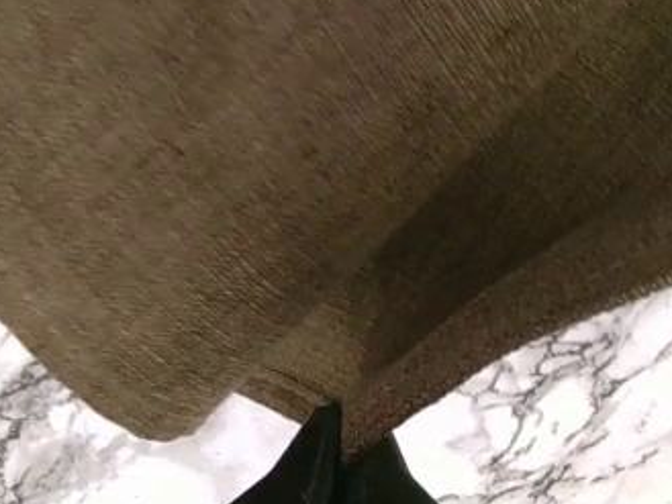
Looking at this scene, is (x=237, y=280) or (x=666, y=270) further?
(x=237, y=280)

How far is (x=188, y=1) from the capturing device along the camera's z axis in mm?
122

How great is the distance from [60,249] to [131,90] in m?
0.030

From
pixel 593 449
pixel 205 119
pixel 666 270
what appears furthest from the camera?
pixel 593 449

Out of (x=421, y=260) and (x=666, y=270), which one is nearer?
(x=666, y=270)

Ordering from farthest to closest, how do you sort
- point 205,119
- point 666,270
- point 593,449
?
point 593,449
point 205,119
point 666,270

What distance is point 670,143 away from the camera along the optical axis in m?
0.118

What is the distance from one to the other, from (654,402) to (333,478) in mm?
105

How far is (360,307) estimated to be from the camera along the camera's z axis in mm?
144

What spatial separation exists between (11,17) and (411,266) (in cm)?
7.4

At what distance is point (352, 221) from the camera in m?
0.131

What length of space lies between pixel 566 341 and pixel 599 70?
72mm

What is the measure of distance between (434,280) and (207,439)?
3.64 inches

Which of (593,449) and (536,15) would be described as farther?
(593,449)

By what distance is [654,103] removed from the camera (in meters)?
0.120

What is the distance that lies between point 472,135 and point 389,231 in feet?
0.069

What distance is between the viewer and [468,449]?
0.638 ft

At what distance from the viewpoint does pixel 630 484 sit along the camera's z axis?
7.66 inches

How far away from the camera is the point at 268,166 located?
0.415 feet

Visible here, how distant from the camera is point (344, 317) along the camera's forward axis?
146 mm

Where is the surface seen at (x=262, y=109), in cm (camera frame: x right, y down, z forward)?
(-1.1, -2.1, 12.4)

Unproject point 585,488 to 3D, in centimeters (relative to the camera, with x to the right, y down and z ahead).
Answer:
(6.4, 6.1, 19.7)

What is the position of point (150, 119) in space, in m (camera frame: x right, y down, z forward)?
(-0.028, -0.020, 0.127)
